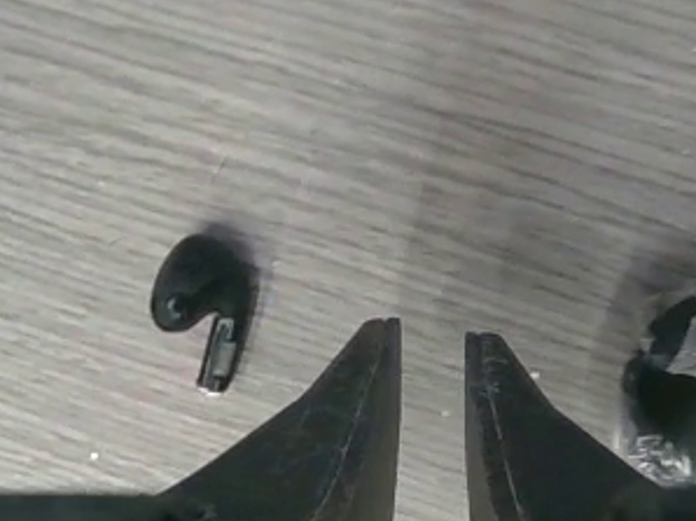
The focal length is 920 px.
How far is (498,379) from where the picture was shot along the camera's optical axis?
0.12 meters

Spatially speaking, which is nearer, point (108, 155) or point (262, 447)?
point (262, 447)

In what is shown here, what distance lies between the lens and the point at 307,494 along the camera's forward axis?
8.2cm

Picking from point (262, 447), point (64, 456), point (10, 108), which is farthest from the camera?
point (64, 456)

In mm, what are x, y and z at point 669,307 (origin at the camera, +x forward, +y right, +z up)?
(148, 54, -8)

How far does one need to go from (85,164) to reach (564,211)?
0.286 feet

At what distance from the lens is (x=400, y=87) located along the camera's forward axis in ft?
0.50

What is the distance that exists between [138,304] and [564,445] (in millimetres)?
106

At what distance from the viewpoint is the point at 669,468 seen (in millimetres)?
138

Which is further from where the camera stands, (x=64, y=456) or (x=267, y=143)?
(x=64, y=456)

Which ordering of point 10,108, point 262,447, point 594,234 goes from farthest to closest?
point 10,108 → point 594,234 → point 262,447

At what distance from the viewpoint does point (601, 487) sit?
0.267 ft

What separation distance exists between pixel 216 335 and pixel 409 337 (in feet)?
0.12

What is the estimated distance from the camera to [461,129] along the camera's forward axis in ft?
0.50

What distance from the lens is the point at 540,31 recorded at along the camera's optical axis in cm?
14.3

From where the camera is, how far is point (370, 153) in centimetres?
15.7

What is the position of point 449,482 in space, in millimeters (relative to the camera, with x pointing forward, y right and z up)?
(173, 19, -42)

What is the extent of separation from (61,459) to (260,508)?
13.1cm

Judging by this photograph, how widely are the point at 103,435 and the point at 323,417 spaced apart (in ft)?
0.33

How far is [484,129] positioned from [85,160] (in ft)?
0.24

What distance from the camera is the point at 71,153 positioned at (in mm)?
173

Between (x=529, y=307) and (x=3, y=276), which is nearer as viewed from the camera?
(x=529, y=307)

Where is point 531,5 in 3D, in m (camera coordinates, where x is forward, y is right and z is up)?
(0.142, 0.029, 0.040)
